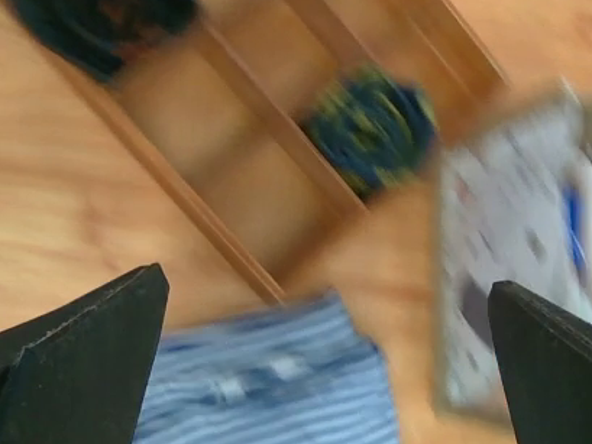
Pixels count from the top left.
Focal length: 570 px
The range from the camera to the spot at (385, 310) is 440 millimeters.
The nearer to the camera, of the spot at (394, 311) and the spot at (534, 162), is the spot at (534, 162).
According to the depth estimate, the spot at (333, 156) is 390 millimeters from the camera.
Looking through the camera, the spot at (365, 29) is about 466 millimeters away.
